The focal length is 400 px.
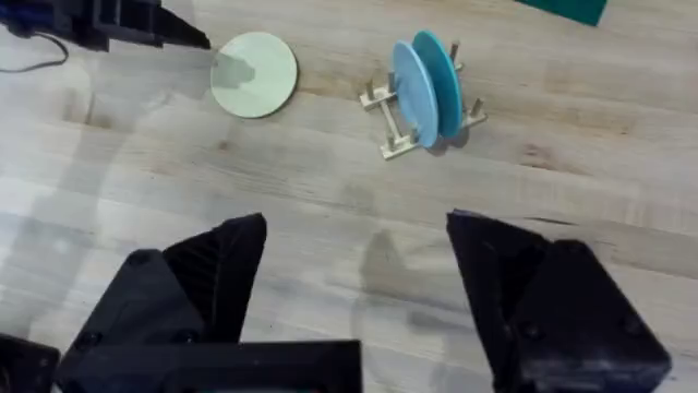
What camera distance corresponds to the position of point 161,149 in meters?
0.52

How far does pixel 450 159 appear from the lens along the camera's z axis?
47.4 centimetres

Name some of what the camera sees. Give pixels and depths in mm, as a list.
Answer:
- dish rack (389, 123): 479 mm
- pale yellow plate (254, 74): 515 mm

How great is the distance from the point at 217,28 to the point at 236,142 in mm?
161

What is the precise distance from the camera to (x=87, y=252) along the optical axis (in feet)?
1.69

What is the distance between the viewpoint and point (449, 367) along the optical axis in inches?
17.47

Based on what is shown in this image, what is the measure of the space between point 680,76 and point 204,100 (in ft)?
1.88

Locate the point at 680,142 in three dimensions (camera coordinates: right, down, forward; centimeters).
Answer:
(36.4, -5.4, 44.5)

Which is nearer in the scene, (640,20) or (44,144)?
(640,20)

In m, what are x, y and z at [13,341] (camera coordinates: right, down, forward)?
(-0.431, 0.190, 0.504)

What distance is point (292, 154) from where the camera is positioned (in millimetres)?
499

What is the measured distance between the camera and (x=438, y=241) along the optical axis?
46.3cm

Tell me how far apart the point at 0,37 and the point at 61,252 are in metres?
0.34

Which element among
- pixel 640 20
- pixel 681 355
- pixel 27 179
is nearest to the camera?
pixel 681 355

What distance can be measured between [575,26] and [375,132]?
0.27m

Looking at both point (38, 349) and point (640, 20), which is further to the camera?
point (38, 349)

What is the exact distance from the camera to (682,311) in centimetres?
42.2

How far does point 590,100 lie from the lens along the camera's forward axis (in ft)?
1.52
